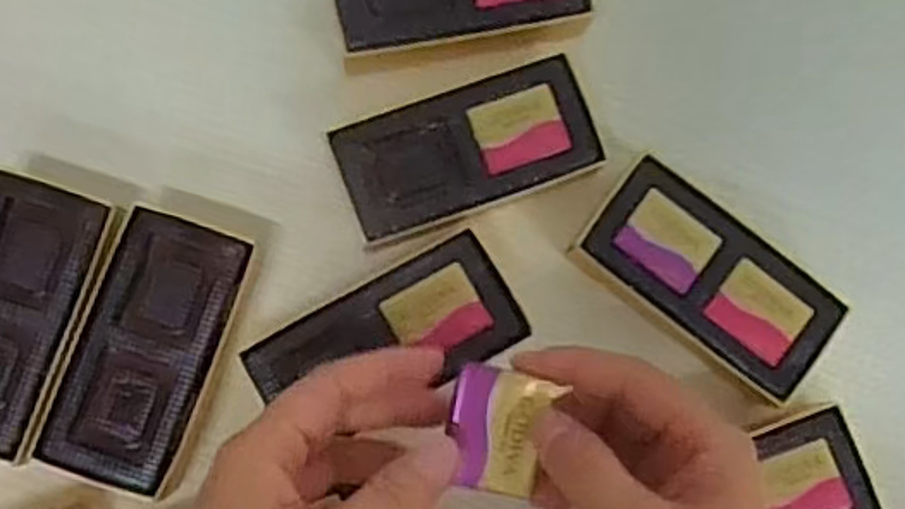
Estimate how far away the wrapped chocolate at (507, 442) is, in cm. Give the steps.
Edges: (517, 371), (482, 490)
Physical size ≈ 4.0 cm
Apparent size = √((517 − 482)² + (490 − 371)²) = 124 px
Focal length ≈ 960 px
Distance from the camera = focal length × physical size / apparent size = 960 × 4.0 / 124 = 31.0 cm
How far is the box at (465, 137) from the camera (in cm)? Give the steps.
Edges: (347, 190), (587, 104)
Physical size ≈ 11.4 cm
Apparent size = √((587 − 347)² + (190 − 104)²) = 255 px
Distance from the camera = focal length × physical size / apparent size = 960 × 11.4 / 255 = 42.9 cm
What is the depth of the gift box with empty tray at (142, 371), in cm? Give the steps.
Edges: (197, 222), (94, 483)
Physical size ≈ 12.1 cm
Apparent size = √((197 − 94)² + (483 − 222)²) = 281 px
Distance from the camera = focal length × physical size / apparent size = 960 × 12.1 / 281 = 41.3 cm
